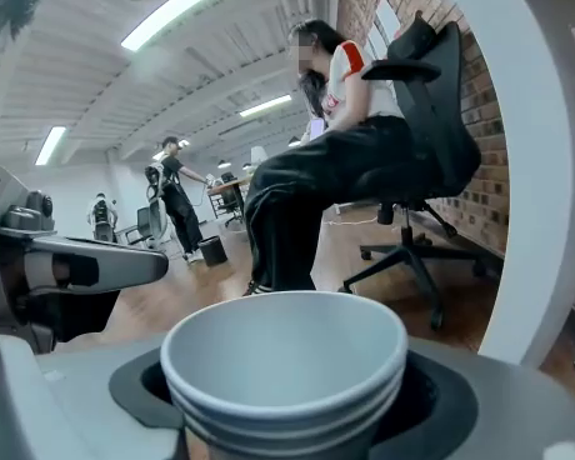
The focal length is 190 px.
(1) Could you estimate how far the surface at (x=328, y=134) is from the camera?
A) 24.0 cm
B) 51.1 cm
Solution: B
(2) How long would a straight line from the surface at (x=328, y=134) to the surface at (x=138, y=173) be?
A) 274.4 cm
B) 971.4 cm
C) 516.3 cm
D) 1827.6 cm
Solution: C
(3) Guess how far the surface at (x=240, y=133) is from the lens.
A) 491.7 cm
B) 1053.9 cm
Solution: A
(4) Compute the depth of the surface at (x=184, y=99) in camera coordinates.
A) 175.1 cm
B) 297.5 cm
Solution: B
